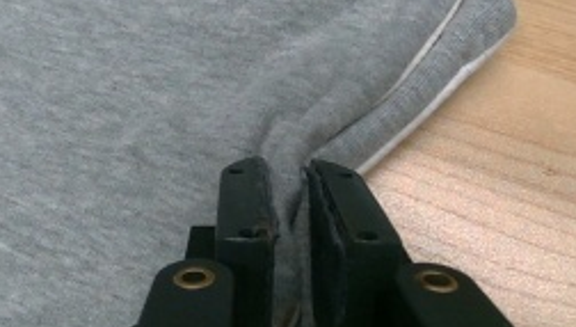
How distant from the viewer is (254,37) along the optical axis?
0.114m

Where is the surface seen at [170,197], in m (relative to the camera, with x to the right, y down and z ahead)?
(-0.023, 0.007, 0.097)

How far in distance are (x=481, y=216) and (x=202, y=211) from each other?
6.4cm

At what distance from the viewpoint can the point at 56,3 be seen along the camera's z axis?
4.87 inches

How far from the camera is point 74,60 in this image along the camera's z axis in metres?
0.114

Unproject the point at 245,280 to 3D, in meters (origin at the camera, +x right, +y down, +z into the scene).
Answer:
(-0.006, 0.018, 0.074)

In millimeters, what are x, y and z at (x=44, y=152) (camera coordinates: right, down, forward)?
(-51, -2, 101)

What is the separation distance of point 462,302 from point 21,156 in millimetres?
88

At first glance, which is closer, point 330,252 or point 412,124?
point 330,252

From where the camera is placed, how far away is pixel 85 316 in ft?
0.286

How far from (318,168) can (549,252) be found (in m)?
0.058

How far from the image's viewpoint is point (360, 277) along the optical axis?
73mm

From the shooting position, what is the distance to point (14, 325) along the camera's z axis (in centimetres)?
8.6

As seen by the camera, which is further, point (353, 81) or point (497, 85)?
point (497, 85)

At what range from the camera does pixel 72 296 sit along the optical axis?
8.9cm

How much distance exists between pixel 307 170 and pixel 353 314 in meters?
0.031

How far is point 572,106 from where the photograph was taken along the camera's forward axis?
5.02 inches

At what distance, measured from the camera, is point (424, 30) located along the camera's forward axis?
0.358 ft

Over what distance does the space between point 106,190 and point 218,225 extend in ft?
0.107

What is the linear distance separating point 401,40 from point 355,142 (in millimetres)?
25

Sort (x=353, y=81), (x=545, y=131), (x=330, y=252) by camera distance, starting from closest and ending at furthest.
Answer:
(x=330, y=252), (x=353, y=81), (x=545, y=131)

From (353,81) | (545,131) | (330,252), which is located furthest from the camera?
(545,131)

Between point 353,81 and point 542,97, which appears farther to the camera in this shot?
point 542,97
